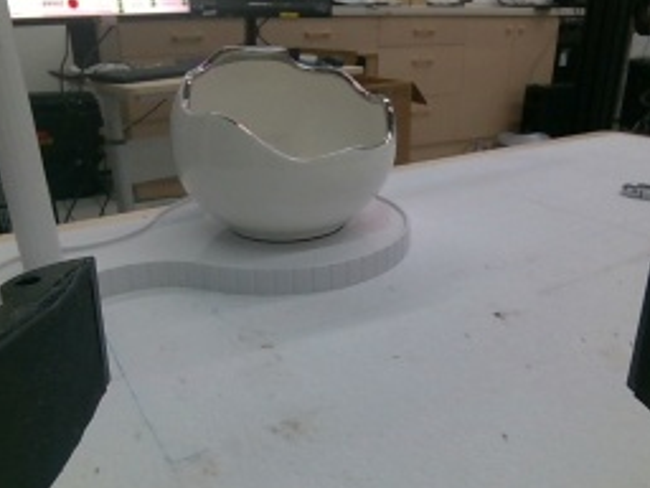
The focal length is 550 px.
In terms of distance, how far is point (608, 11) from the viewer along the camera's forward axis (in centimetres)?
193.8

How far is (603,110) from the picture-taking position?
6.726 ft

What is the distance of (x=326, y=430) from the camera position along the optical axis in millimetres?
197

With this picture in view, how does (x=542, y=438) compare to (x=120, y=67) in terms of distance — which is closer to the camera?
(x=542, y=438)

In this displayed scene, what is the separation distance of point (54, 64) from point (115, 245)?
278.0 centimetres

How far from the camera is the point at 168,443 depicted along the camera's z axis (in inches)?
7.48

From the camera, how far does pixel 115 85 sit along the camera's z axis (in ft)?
4.54

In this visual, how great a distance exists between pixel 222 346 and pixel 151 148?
168.4cm

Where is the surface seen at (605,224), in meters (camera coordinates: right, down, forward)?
(0.200, -0.014, 0.398)

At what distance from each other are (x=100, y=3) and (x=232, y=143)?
151.3cm

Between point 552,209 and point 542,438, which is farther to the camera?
point 552,209

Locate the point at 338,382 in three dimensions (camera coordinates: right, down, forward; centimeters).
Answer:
(0.5, 5.6, 22.3)

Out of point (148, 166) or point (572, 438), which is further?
point (148, 166)

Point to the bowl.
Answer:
(283, 153)

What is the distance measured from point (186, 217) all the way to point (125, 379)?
0.17m

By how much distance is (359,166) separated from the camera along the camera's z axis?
301 mm

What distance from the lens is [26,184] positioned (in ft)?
0.88

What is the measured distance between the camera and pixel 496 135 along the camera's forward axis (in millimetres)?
3490
